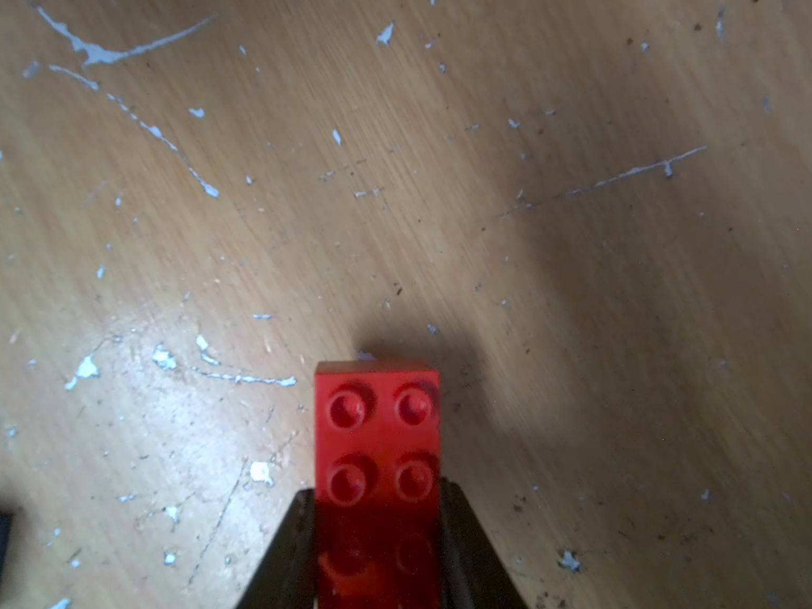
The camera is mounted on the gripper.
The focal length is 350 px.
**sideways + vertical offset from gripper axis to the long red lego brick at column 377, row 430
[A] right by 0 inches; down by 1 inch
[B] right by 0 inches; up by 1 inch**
B

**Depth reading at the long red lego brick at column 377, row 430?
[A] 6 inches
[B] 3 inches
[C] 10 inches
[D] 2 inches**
B

